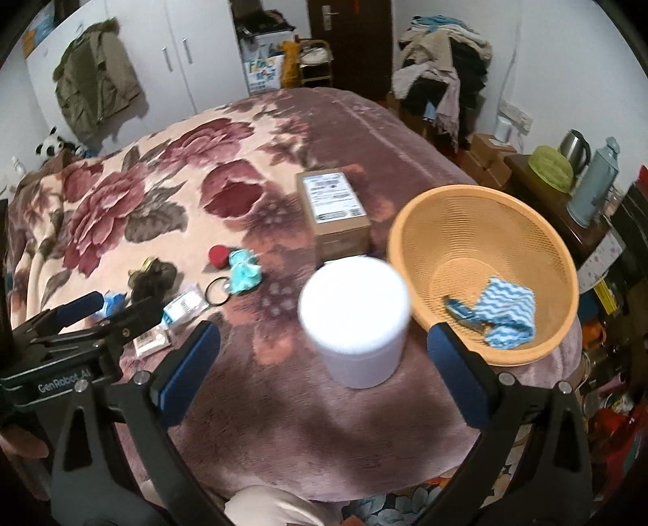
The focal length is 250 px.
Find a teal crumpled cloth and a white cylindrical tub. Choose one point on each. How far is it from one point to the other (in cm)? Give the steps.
Teal crumpled cloth: at (242, 271), depth ~ 36.8 cm
White cylindrical tub: at (354, 319), depth ~ 19.2 cm
Gap in the image plane ~ 14.8 cm
Depth gap = 36.8 - 19.2 = 17.6 cm
Straight-line distance = sqrt(gap in the image plane**2 + depth gap**2) = sqrt(14.8**2 + 17.6**2) = 23.0 cm
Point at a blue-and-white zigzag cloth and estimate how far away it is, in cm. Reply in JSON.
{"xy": [506, 311], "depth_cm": 25.4}
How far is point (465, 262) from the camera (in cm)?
36.0
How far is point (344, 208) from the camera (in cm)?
37.9
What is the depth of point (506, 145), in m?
1.091
